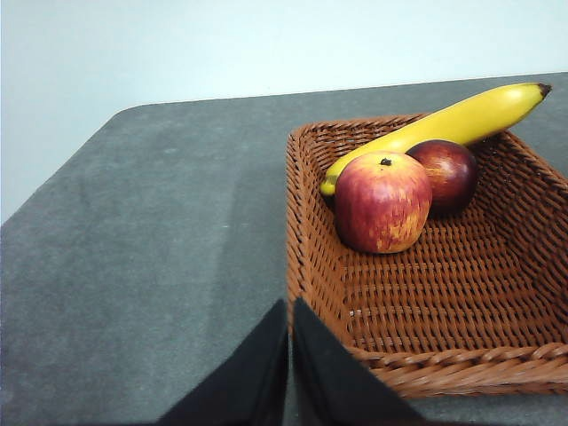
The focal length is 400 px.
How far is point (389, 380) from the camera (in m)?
0.169
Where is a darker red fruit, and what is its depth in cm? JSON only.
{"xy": [444, 173], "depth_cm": 31.1}
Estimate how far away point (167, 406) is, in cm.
22.4
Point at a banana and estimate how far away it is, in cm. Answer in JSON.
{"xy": [444, 124], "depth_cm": 35.3}
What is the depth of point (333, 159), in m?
0.408
